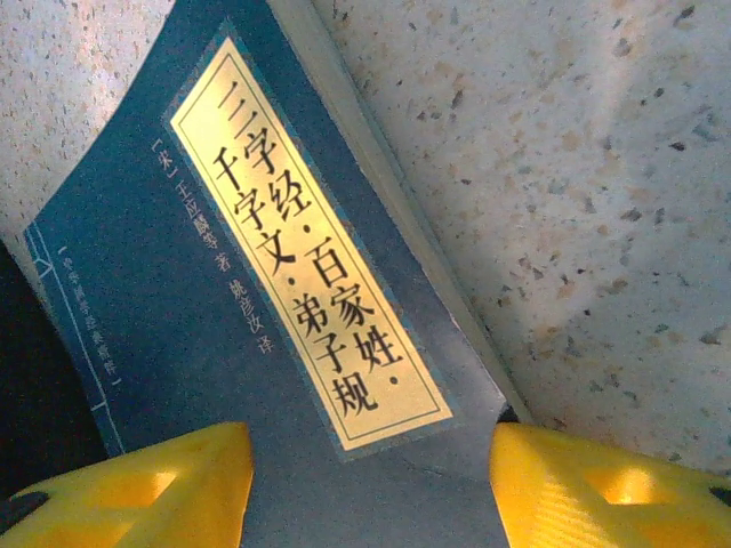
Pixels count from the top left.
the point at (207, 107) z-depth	108 millimetres.
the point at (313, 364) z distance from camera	108 millimetres.
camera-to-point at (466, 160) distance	89 millimetres.
